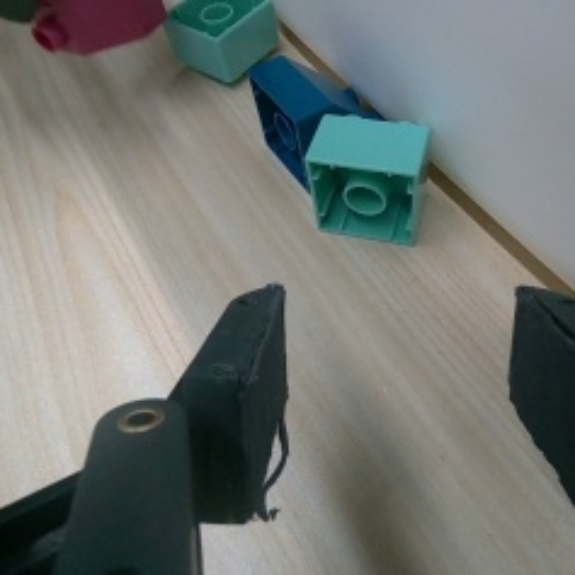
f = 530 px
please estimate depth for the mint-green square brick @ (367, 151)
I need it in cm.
14.4

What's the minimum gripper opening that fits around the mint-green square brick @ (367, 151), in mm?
32

